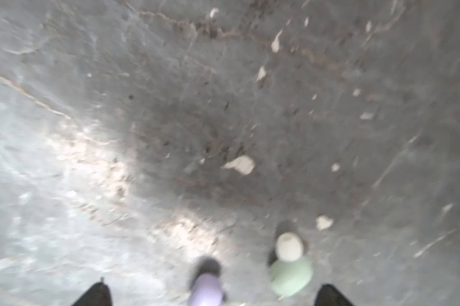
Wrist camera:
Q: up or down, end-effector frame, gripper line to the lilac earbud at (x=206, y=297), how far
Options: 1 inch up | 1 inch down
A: 1 inch down
